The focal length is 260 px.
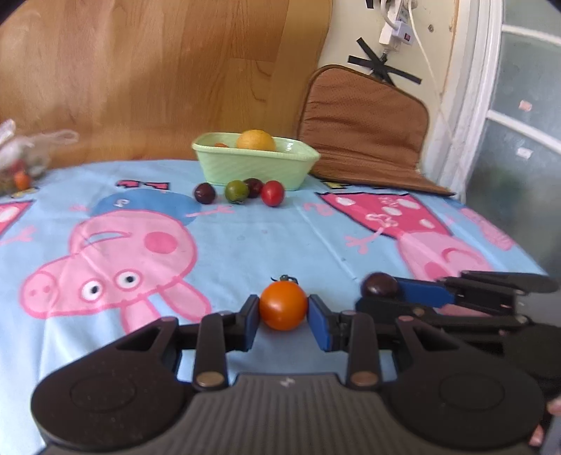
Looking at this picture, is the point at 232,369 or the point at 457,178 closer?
the point at 232,369

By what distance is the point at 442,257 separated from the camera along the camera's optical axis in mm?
262

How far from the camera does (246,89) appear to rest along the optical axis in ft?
1.40

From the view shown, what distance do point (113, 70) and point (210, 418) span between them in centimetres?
51.8

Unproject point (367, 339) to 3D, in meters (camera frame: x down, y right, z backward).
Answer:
(0.033, 0.027, -0.079)

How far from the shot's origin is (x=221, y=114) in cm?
44.2

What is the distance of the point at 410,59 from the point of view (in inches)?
18.41

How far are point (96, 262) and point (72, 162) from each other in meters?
0.34

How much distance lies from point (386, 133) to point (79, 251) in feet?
2.03

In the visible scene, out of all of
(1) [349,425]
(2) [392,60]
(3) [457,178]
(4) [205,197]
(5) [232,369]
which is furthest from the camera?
(3) [457,178]

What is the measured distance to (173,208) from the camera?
0.26 metres

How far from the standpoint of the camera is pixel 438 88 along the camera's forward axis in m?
0.54

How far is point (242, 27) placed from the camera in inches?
13.15

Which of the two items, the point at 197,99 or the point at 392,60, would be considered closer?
the point at 197,99

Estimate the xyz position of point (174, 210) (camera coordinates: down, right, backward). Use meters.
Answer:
(-0.031, -0.115, -0.250)

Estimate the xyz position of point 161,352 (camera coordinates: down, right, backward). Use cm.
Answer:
(3.3, -3.8, -6.6)

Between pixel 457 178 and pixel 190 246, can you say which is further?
pixel 457 178

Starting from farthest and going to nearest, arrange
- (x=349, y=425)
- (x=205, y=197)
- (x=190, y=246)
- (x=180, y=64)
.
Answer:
1. (x=180, y=64)
2. (x=205, y=197)
3. (x=190, y=246)
4. (x=349, y=425)

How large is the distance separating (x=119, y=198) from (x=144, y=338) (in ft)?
0.80

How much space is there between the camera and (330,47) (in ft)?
1.37

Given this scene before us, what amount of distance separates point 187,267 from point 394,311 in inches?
5.77

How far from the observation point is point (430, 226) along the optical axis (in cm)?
32.8

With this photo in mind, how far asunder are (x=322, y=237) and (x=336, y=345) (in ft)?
0.53
